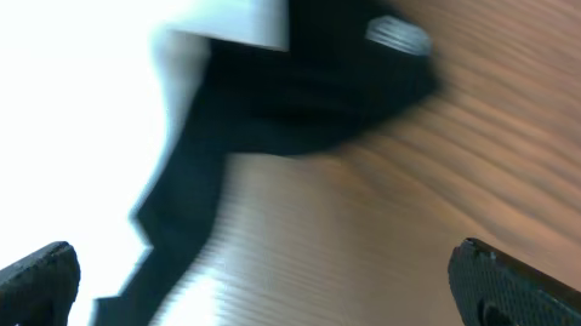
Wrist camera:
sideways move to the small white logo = 0.065 m right.
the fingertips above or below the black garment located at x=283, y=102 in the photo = Below.
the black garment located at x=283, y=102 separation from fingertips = 0.109 m.
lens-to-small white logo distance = 0.203 m.
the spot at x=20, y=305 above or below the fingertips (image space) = Below.
